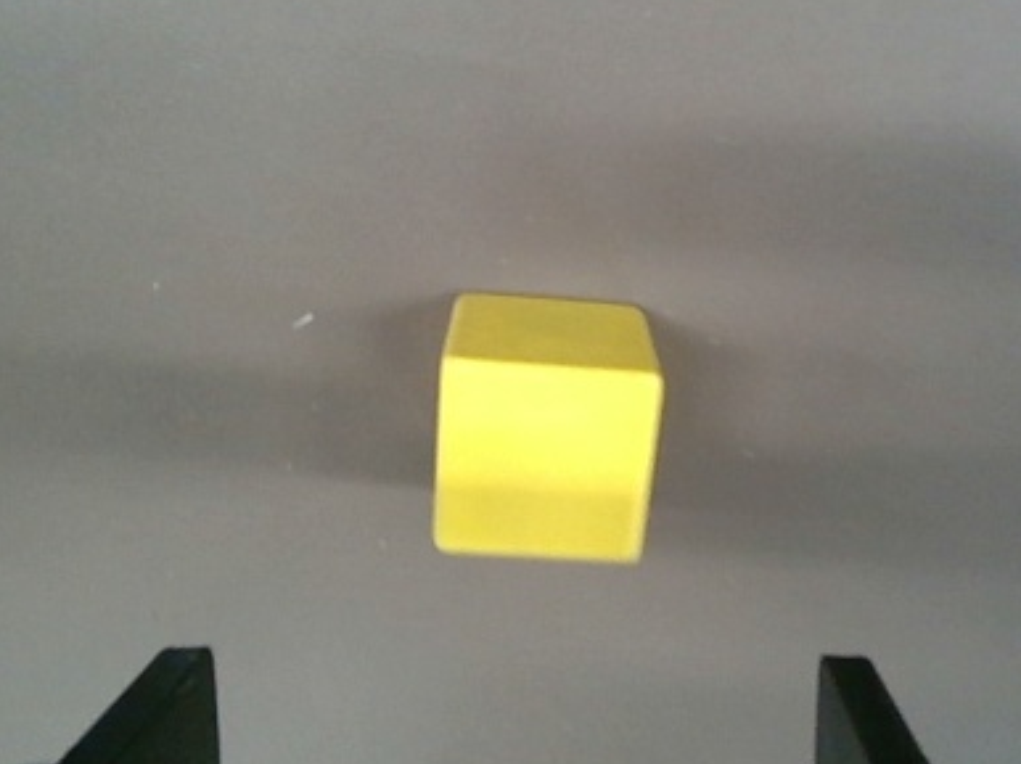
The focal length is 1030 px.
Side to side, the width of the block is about five centimetres.
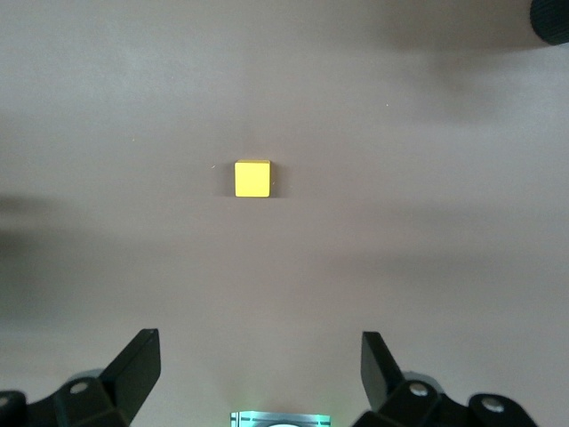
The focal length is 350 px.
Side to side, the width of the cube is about five centimetres.
